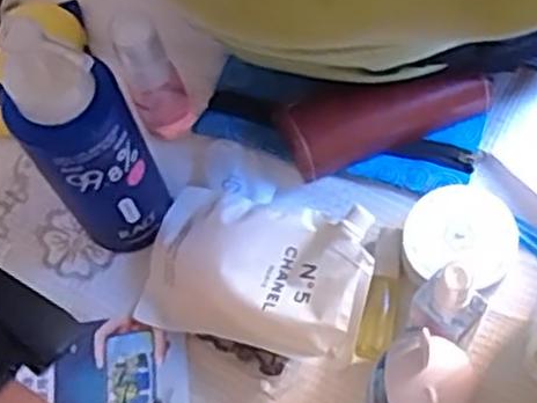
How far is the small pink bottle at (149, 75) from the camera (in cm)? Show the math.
Opposite edges: (120, 13), (178, 137)
Real size ≈ 9.7 cm
Apparent size = sqrt((178 - 120)^2 + (137 - 13)^2) = 137 px
Focal length ≈ 800 px
Depth = focal length * real size / apparent size = 800 * 9.7 / 137 = 56.6 cm
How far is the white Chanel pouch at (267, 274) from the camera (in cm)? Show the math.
Opposite edges: (152, 246), (367, 295)
Real size ≈ 15.0 cm
Apparent size = sqrt((367 - 152)^2 + (295 - 246)^2) = 221 px
Depth = focal length * real size / apparent size = 800 * 15.0 / 221 = 54.3 cm
